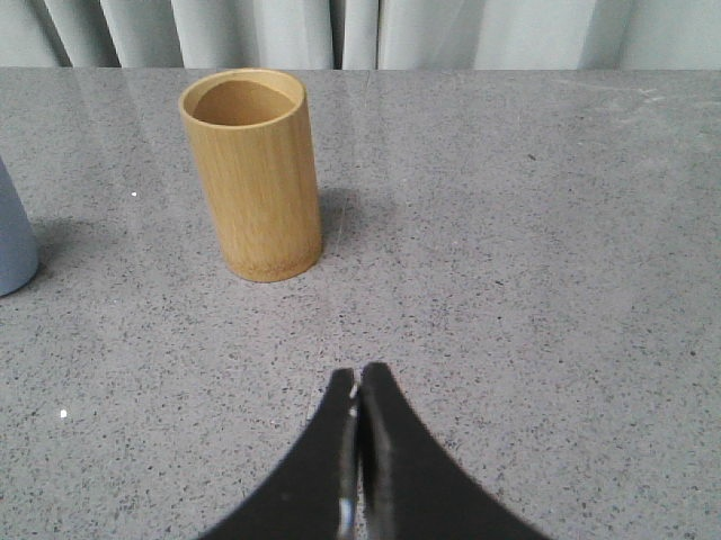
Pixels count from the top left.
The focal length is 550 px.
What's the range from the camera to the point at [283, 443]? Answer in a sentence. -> The point at [283, 443] has a depth from the camera of 12.4 in.
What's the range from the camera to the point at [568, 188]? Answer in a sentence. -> The point at [568, 188] has a depth from the camera of 19.1 in.
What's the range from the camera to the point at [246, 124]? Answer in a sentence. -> The point at [246, 124] has a depth from the camera of 15.7 in.
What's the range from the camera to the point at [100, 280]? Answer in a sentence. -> The point at [100, 280] has a depth from the camera of 16.4 in.
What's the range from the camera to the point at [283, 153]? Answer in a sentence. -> The point at [283, 153] has a depth from the camera of 13.3 in.
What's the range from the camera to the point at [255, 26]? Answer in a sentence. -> The point at [255, 26] has a depth from the camera of 26.9 in.
